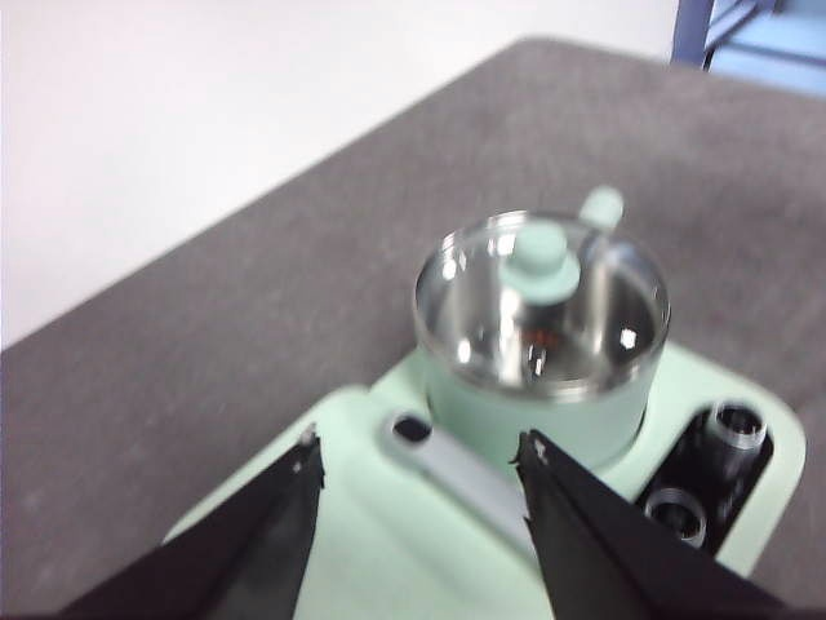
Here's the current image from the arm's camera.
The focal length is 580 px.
[request] Left or right of the gripper: the lid at (537, 304)?
[reply] Right.
[request] Compute the distance along the gripper's forward axis from the finger tips to the lid at (537, 304).
[reply] 23.0 centimetres.
